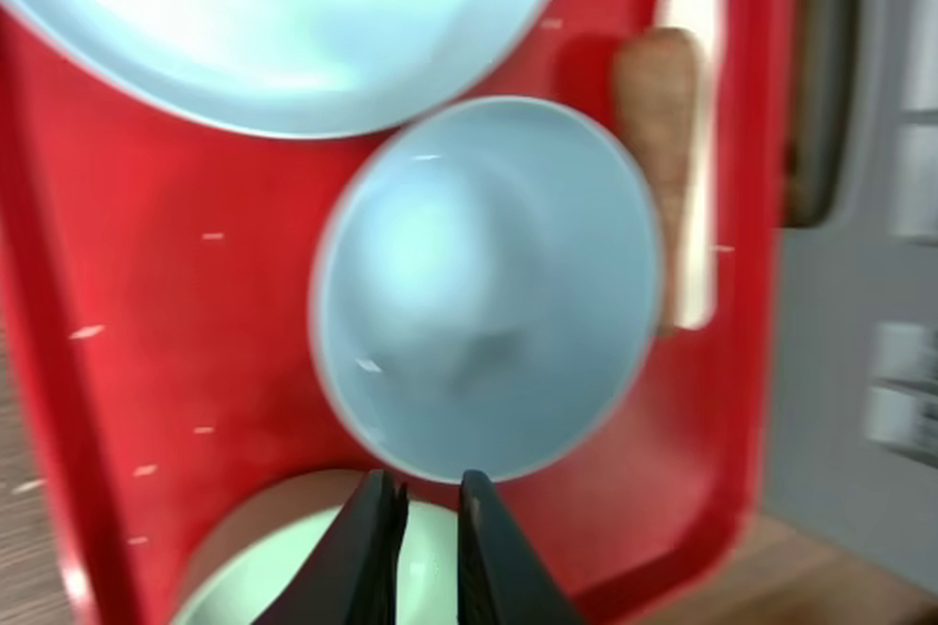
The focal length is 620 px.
Prompt: Along the approach axis only, how far from the fingertips to the bowl at (488, 272)? Use a full sentence.
Response: The along-axis distance from the fingertips to the bowl at (488, 272) works out to 13.9 centimetres.

Prompt: Along the approach axis only, how far from the fingertips to the red tray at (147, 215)? Use a full sentence.
Response: The along-axis distance from the fingertips to the red tray works out to 10.3 centimetres.

Prompt: Which way is the bowl at (488, 272) from the fingertips, left or right, and how far? Use a full sentence.
Response: For the fingers to line up with the bowl at (488, 272), the hand should shift 2.2 centimetres right.

Prompt: Report the horizontal and vertical correction that brings the gripper in line with the red tray. Use a full sentence.
Response: Pointing the fingers straight at the red tray calls for a shift of 8.4 centimetres left and 1.0 centimetres up.

